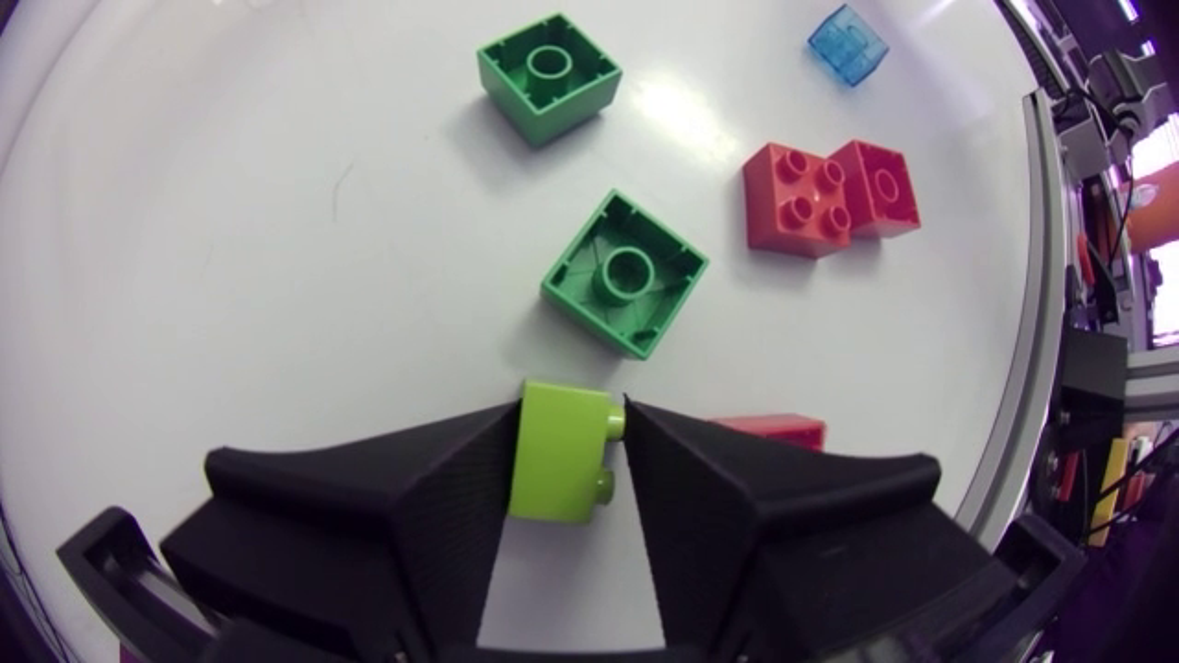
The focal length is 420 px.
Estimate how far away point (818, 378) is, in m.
0.13
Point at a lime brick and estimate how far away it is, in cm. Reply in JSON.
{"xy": [560, 459], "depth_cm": 9.2}
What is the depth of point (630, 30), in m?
0.14
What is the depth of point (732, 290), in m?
0.13
